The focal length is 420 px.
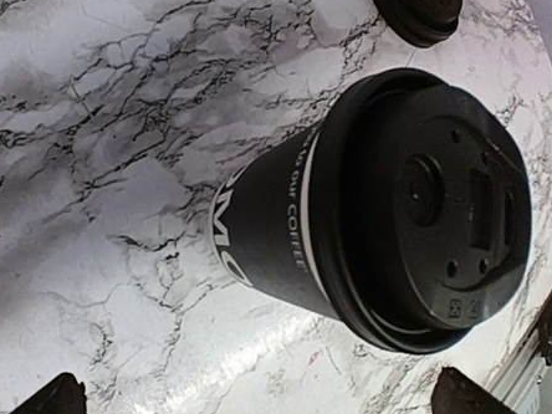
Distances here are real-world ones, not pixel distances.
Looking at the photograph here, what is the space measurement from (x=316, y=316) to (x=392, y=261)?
0.141 metres

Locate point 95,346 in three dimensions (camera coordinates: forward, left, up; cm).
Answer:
(16.7, 7.9, -6.2)

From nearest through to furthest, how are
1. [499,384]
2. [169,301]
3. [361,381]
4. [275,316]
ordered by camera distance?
[169,301] → [275,316] → [361,381] → [499,384]

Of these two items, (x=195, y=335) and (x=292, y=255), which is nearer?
(x=292, y=255)

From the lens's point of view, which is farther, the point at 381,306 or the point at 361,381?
the point at 361,381

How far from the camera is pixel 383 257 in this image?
0.098 metres

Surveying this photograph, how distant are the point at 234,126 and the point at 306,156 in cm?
10.4

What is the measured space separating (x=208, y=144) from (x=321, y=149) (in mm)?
108

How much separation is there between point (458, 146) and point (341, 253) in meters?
0.048

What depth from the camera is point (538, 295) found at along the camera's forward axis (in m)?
0.388

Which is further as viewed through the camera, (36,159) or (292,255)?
(36,159)

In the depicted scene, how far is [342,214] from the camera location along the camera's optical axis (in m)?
0.103

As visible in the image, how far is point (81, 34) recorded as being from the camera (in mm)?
172

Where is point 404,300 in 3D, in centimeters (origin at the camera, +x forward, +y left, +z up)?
(10.0, -3.2, -2.3)

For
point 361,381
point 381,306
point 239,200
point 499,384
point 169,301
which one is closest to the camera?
point 381,306

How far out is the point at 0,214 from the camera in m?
0.150

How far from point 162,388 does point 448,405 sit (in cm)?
13.8

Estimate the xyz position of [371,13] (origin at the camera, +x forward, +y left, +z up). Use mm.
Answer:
(277, -70, 139)

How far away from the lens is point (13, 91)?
154mm

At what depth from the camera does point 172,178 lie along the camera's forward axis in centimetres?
19.2

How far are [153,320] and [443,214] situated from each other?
0.135 metres

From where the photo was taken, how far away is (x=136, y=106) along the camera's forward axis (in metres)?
0.185

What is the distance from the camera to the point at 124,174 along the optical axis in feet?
0.591
